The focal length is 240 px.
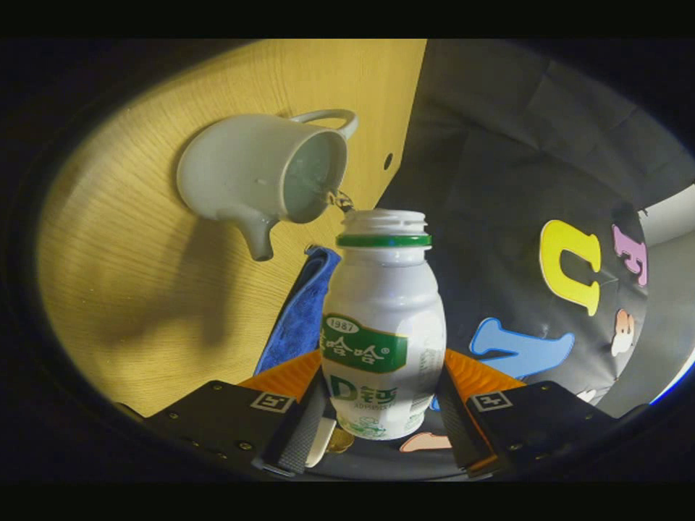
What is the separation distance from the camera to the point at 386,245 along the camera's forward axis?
86 millimetres

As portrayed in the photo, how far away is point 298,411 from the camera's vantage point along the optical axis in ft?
0.234

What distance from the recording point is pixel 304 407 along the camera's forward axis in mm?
76

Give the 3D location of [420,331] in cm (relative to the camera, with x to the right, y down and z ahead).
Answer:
(2.8, 3.1, 8.6)

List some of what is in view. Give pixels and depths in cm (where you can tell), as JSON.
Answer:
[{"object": "open teapot", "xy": [258, 177]}, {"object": "bottle", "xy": [383, 325], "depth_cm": 8.3}, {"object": "worktop", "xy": [142, 289]}]

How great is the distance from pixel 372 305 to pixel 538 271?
0.617 meters

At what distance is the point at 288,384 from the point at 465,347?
48.9cm

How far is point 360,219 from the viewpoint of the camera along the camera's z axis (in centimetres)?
9.2

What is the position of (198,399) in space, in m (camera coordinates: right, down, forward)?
(-0.061, 0.059, 0.063)

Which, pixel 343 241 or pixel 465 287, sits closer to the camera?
pixel 343 241

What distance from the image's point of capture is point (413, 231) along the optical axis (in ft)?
0.297

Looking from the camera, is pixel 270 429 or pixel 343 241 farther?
pixel 343 241

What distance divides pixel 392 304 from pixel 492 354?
0.512 m

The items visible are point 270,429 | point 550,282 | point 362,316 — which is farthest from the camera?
point 550,282

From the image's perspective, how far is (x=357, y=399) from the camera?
9.2cm

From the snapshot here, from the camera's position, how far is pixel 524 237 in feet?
1.712

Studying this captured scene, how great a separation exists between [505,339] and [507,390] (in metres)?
0.492

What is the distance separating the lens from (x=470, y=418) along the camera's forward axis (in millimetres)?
58
